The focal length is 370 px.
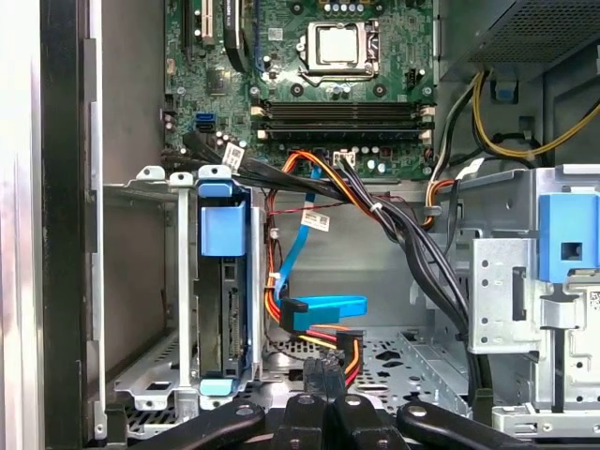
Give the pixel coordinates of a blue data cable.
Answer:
[323,307]

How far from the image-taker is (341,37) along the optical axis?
330 mm

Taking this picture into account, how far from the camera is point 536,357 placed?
0.196 m

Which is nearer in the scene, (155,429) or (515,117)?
(155,429)

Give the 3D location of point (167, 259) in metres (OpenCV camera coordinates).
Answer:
(-0.123, 0.027, 0.348)

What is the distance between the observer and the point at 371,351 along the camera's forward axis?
319mm

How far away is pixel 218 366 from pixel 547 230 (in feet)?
0.609

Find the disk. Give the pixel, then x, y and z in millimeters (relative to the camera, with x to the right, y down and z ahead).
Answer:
(223, 299), at (-41, 38, 202)

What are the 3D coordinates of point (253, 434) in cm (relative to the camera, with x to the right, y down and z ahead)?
(-1.2, 5.6, 10.1)

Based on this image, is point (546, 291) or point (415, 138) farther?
point (415, 138)

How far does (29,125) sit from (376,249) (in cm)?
28.1

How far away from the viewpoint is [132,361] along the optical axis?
25.8cm

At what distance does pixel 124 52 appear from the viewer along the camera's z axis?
0.260 meters

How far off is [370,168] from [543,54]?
0.162 m

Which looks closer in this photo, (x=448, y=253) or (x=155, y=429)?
(x=155, y=429)

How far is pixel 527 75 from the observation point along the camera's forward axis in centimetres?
33.5

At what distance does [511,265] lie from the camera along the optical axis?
0.633ft

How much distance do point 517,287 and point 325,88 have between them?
23.1 centimetres

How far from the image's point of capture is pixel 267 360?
274 mm
